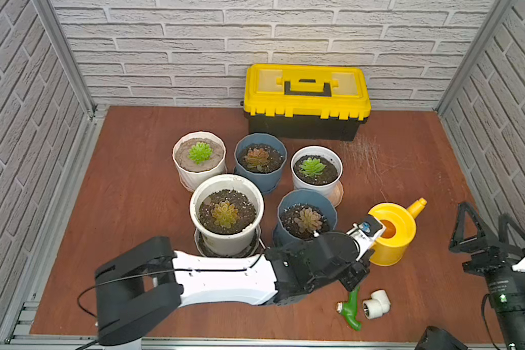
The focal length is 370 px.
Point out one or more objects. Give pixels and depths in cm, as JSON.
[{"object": "reddish succulent back blue pot", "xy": [256, 158], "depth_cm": 96.4}]
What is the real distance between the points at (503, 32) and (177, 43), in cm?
89.1
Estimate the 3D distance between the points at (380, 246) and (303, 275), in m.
0.21
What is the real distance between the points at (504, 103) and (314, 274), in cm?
75.8
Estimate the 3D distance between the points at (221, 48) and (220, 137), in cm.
28.4
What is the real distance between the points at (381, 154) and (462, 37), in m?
0.41
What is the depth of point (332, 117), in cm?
102.5
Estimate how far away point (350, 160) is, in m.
1.10
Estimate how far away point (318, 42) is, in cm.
107.6
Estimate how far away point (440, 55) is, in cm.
110.3
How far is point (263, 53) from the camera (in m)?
1.11
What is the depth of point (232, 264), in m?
0.54
